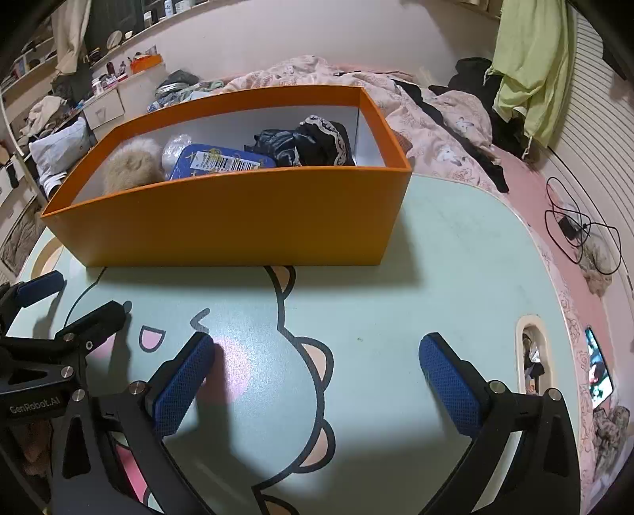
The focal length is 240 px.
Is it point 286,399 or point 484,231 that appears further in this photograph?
point 484,231

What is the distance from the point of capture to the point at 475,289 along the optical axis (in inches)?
4.89

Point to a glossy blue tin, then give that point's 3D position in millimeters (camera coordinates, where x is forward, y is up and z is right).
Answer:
(222,161), at (126, 61, -54)

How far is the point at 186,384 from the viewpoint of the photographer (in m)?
0.074

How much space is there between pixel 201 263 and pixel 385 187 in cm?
10.8

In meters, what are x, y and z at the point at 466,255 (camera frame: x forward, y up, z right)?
(0.139, 0.007, 0.100)

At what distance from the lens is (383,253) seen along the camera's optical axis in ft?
0.419

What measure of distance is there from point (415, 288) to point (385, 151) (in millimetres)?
75

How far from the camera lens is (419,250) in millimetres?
142

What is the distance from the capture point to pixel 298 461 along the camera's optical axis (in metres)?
0.078

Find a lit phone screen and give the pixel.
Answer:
(599,370)

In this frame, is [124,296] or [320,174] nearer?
[320,174]

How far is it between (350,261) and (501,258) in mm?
114

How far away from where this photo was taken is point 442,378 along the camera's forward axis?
80mm

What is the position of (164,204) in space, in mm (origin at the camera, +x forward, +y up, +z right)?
(87, 26, -64)

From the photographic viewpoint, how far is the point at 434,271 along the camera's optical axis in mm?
132

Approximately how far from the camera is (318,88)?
0.477 ft

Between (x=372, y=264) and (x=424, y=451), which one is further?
(x=372, y=264)
